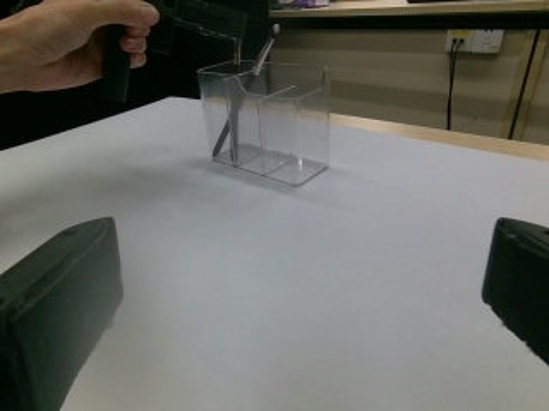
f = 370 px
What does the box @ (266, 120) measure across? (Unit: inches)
Approx. 5.1 in.
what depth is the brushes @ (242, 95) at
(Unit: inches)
Approx. 13.6 in.
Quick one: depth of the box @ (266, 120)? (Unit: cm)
Approx. 34.0 cm.
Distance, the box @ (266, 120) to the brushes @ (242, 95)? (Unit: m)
Approx. 0.034 m.
